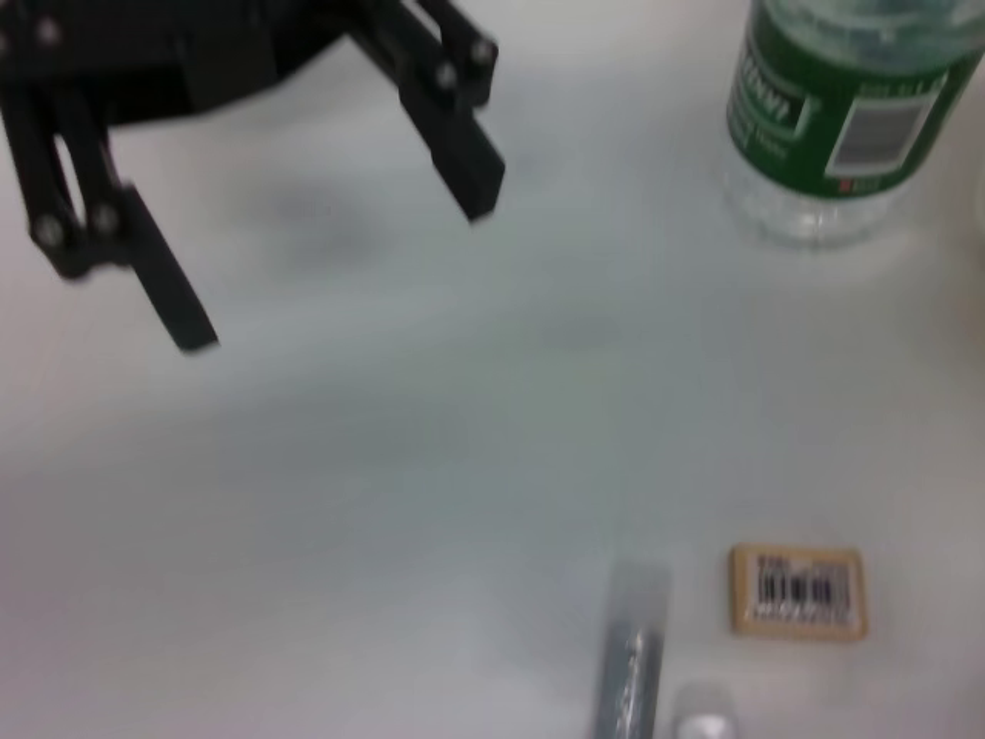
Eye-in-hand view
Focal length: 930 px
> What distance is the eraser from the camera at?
228 mm.
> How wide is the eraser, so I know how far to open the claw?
22 mm.
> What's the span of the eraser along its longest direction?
32 mm.
